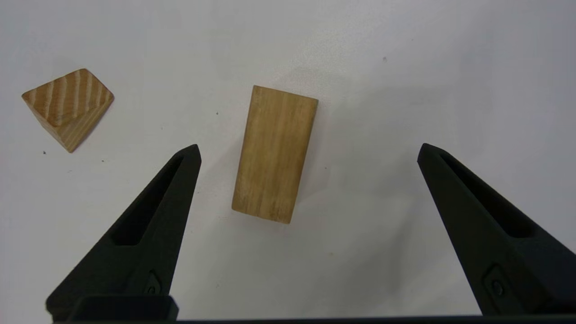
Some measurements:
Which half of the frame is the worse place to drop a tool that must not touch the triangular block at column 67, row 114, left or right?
left

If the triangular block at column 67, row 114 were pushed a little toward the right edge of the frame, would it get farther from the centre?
no

